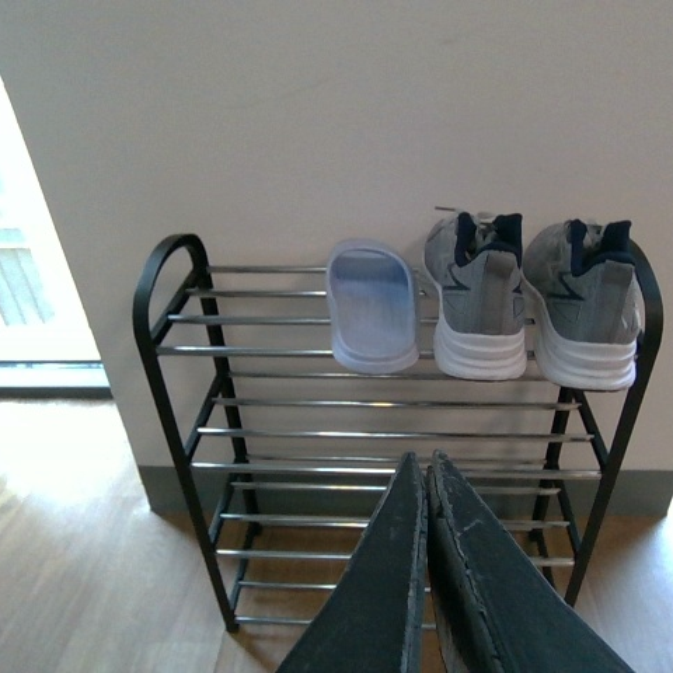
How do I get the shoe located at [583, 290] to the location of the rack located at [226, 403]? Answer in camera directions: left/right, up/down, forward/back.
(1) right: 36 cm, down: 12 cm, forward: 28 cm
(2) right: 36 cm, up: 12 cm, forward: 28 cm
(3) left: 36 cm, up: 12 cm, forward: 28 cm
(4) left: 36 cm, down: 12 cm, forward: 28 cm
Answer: 4
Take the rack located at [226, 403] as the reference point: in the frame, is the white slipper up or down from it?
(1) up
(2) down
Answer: 1
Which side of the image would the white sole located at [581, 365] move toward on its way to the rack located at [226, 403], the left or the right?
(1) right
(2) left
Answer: 2
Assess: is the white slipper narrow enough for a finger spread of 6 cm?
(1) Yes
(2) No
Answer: 2
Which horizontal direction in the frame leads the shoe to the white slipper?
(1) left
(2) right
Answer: 1
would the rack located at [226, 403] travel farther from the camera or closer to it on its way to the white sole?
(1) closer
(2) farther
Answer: 1
